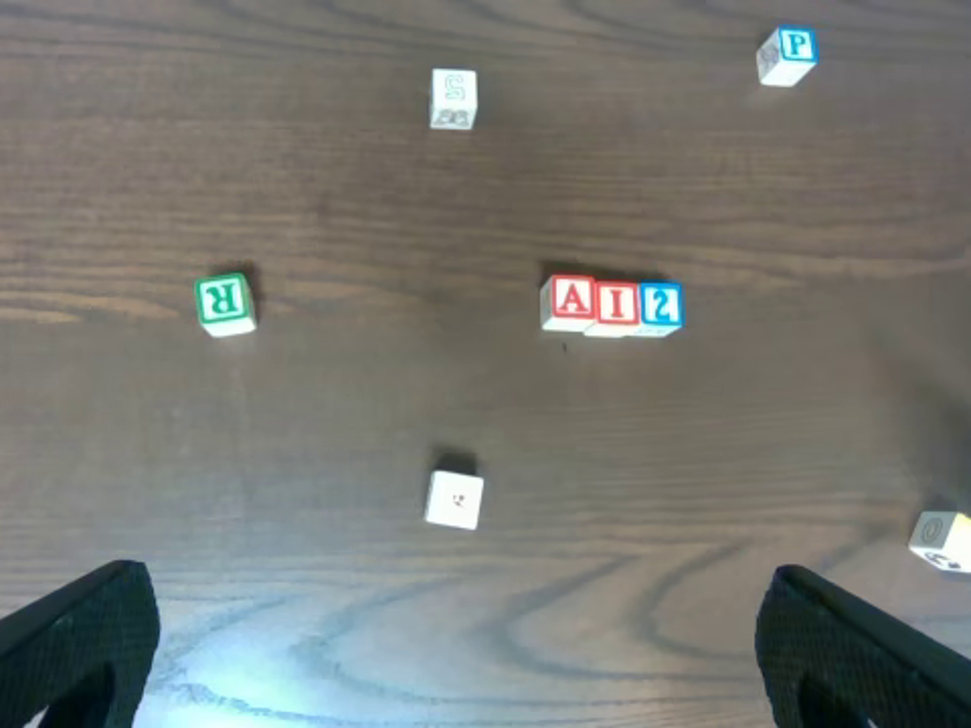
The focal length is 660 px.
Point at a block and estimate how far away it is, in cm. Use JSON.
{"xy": [953, 538], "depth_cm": 43.1}
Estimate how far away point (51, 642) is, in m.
0.072
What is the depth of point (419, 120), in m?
0.478
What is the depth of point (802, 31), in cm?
49.9
